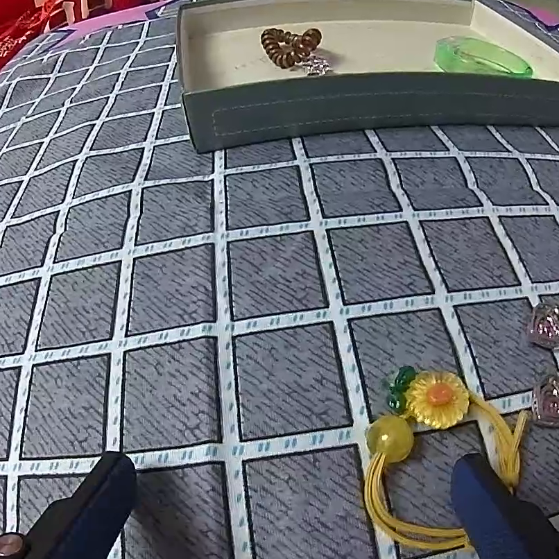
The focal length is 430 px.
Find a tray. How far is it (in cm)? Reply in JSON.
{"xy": [381, 35], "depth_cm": 28.0}
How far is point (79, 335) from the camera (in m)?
0.142
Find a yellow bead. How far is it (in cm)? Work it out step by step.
Position in the image: (388, 435)
Opposite edges: (367, 439), (413, 439)
Apparent size = 413 − 367 = 46 px
Real size ≈ 1.3 cm
Distance from the camera = focal length × real size ÷ apparent size = 430 × 1.3 ÷ 46 = 12.2 cm
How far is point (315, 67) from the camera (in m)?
0.225
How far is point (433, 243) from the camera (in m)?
0.157
